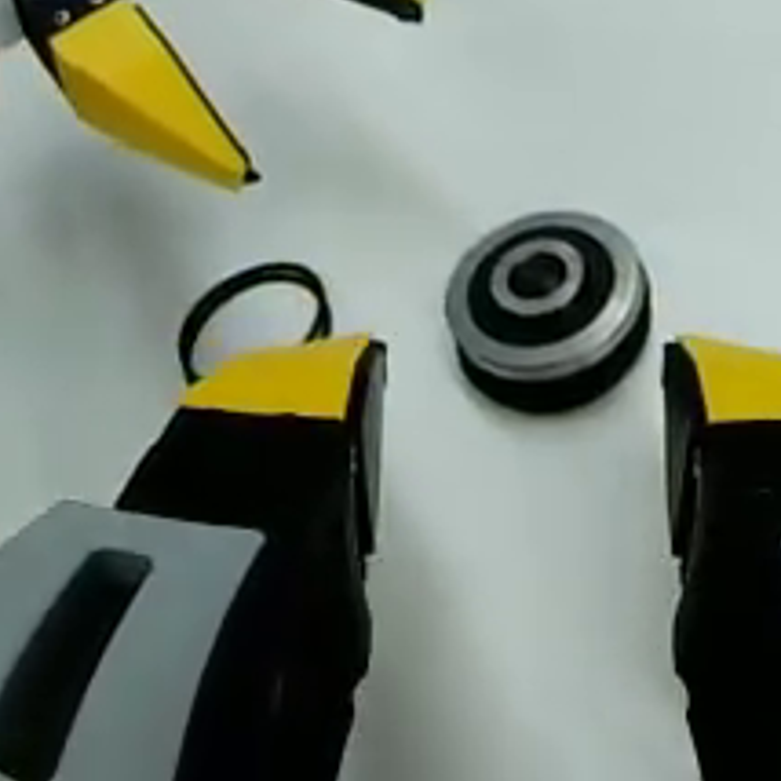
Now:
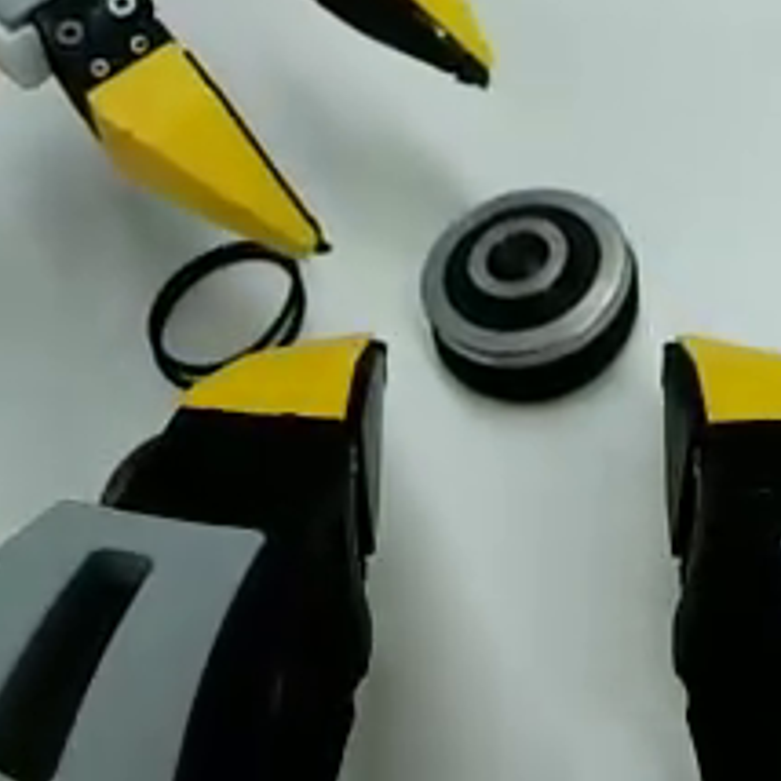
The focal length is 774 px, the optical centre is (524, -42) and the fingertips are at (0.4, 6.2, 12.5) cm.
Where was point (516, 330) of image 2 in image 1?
[536, 345]
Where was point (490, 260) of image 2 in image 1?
[511, 280]
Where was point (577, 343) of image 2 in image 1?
[593, 357]
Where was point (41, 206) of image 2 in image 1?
[61, 221]
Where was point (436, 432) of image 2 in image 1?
[456, 443]
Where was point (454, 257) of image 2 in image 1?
[476, 277]
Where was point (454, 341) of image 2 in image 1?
[477, 356]
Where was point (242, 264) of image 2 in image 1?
[268, 285]
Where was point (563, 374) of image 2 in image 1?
[580, 386]
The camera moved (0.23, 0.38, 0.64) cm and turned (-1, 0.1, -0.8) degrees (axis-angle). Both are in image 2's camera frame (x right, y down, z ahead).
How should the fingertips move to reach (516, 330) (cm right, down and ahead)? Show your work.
Match in image 1: (536, 345)
Lens distortion: too large to triangulate
Estimated depth ≈ 13.1 cm
Right of the camera ≈ -0.1 cm
Down from the camera ≈ 6.8 cm
From the fingertips = (right, down, depth) - fingertips = (-0.1, 6.8, 13.1) - (0.4, 6.2, 12.5) = (-0.5, 0.6, 0.6) cm
Between the fingers? maybe
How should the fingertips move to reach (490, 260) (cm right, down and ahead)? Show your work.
Match in image 1: (511, 280)
Lens distortion: too large to triangulate
Estimated depth ≈ 14.4 cm
Right of the camera ≈ -0.7 cm
Down from the camera ≈ 5.9 cm
From the fingertips = (right, down, depth) - fingertips = (-0.7, 5.9, 14.4) - (0.4, 6.2, 12.5) = (-1.1, -0.3, 1.9) cm
Between the fingers? no
